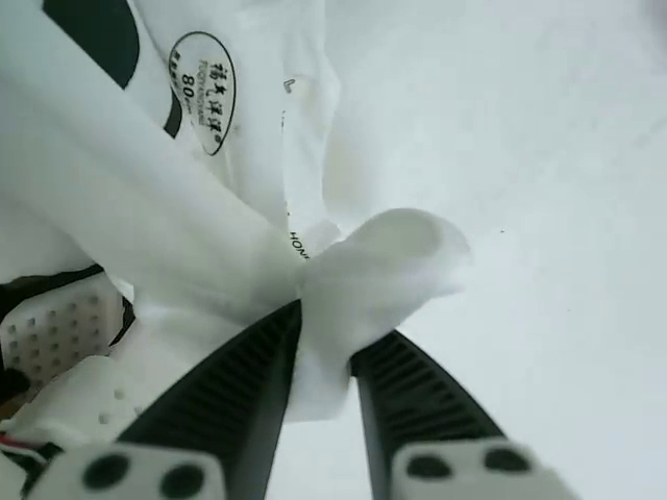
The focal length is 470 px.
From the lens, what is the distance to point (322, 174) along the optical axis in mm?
200

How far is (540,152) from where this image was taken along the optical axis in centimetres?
19.4

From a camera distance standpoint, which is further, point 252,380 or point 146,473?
point 252,380

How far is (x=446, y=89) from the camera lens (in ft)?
0.606

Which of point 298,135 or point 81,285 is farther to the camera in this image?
point 81,285

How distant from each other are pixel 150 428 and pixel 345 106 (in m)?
0.142

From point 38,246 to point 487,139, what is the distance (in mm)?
205

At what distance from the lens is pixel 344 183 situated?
20.2 cm

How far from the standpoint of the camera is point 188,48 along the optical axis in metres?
0.175

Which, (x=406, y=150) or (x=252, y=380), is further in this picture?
(x=406, y=150)

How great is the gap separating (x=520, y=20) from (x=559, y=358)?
0.160m

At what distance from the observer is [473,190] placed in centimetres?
20.2

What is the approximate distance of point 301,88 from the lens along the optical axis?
182mm

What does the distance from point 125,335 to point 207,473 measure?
0.174 meters

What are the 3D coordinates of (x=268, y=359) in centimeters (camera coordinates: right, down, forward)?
(-1.7, 2.5, 10.7)

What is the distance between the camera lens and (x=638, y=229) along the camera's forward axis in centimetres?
20.8

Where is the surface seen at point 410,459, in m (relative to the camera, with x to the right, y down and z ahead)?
(0.011, 0.034, 0.076)

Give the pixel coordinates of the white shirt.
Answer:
(157, 208)
